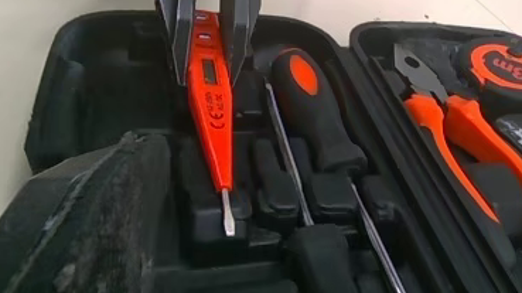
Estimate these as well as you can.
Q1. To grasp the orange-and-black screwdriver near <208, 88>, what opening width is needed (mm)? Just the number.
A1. 14

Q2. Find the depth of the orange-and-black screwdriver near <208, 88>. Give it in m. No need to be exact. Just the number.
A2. 0.24

